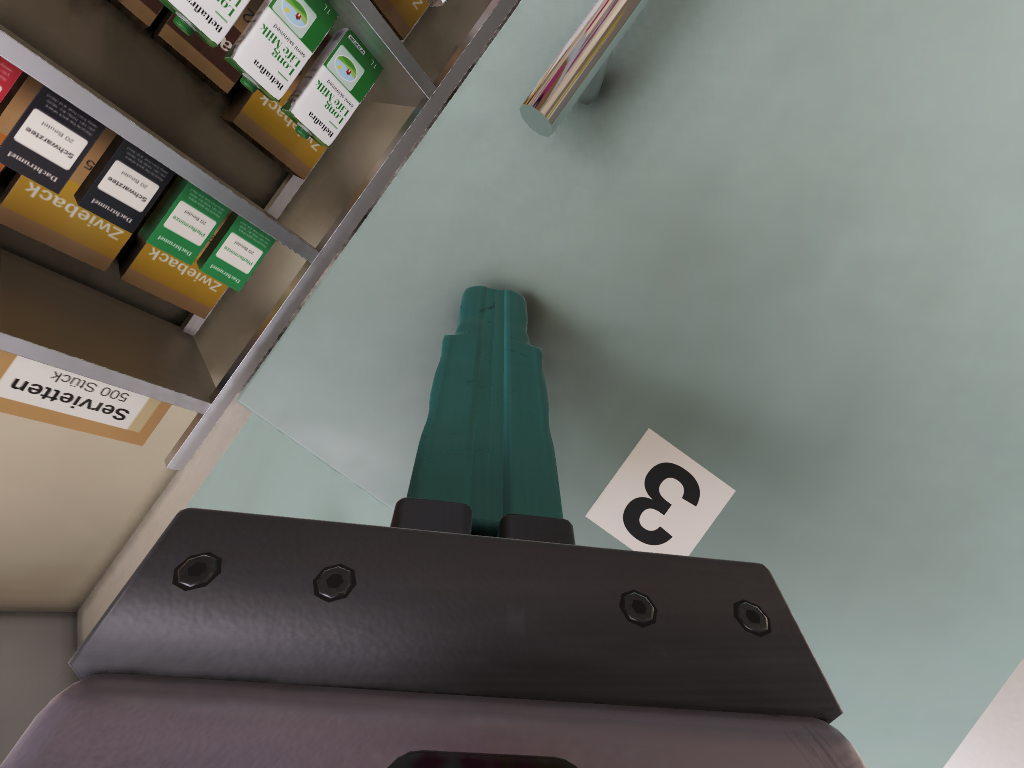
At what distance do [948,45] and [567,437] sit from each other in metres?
0.200

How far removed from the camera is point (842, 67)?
0.171 metres

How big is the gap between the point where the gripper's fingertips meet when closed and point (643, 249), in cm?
6.0

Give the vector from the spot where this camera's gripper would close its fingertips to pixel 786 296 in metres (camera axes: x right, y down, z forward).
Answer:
(0.108, -0.006, 0.007)

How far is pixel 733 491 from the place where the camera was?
174 millimetres

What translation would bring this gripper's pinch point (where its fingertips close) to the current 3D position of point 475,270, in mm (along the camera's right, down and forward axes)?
(-6, -15, 4)

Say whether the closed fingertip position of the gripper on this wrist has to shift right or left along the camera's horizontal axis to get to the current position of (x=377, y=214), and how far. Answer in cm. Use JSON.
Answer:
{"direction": "left", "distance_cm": 4.2}

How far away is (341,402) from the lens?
0.171m

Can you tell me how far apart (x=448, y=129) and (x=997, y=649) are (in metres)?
0.282

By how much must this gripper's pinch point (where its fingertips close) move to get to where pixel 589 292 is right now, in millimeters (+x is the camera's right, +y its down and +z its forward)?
(35, -7, 5)

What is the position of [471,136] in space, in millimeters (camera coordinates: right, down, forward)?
(-15, -89, 169)

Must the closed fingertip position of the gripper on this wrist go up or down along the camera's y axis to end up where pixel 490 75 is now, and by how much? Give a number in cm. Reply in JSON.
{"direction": "up", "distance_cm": 8.5}

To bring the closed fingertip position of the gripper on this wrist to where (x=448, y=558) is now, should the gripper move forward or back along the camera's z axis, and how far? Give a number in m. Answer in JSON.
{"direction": "back", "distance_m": 0.106}

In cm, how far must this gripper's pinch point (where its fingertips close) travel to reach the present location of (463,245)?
2.7

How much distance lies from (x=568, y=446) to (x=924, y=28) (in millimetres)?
201

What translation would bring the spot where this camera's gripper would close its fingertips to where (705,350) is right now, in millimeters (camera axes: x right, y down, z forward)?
(78, 14, 7)

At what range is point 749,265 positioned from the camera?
0.172 meters

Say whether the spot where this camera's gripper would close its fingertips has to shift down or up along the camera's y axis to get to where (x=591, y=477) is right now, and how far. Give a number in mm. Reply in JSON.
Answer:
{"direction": "down", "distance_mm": 61}

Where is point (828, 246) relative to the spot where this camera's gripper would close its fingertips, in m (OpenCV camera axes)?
(0.123, -0.025, 0.007)

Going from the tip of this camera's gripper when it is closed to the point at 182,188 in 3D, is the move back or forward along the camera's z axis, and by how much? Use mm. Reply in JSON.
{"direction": "forward", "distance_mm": 644}
